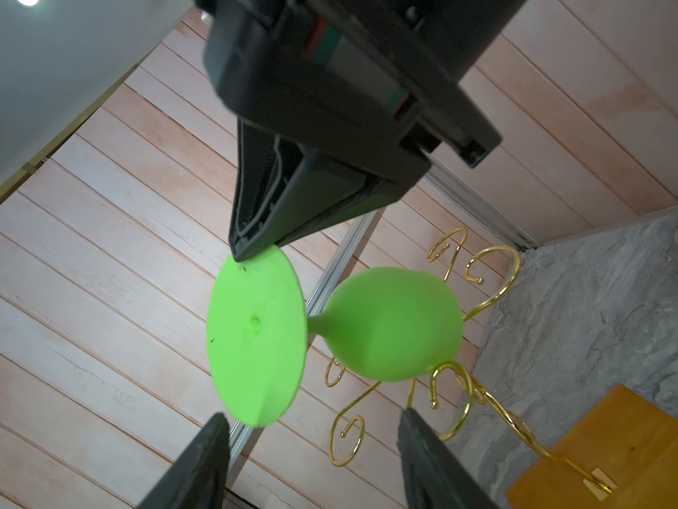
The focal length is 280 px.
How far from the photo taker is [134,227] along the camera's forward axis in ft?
1.711

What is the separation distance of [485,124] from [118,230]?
0.627m

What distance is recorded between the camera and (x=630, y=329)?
45.5 centimetres

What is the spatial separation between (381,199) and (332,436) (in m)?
0.570

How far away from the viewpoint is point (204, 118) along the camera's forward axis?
603 millimetres

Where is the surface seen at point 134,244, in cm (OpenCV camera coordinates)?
(-39.6, -1.7, 51.5)

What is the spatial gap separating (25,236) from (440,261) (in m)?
0.847

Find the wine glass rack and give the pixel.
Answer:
[518,265]

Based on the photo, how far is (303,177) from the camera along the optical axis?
7.8cm

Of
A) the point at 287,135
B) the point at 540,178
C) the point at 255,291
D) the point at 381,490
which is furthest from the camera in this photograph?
the point at 540,178

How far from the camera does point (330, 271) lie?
1.891 feet

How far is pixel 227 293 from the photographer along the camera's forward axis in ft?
0.443

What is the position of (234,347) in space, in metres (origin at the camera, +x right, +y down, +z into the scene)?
(-0.048, 0.040, 0.125)

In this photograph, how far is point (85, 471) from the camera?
0.415 metres

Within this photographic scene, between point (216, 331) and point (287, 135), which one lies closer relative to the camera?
point (287, 135)

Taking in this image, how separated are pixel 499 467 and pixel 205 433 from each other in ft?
1.881

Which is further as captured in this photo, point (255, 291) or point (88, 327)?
point (88, 327)

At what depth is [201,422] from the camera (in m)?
0.487
